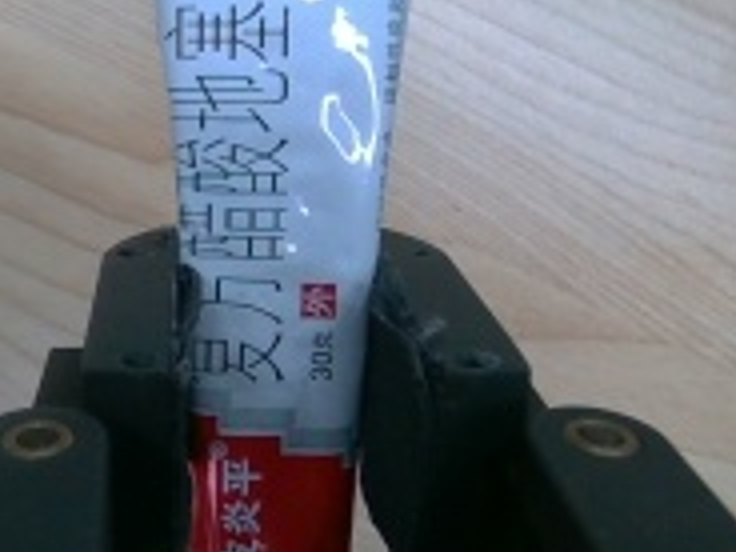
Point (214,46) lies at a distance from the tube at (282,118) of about 10mm.
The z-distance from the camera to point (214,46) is 83mm.
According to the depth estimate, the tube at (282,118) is 86mm from the camera.
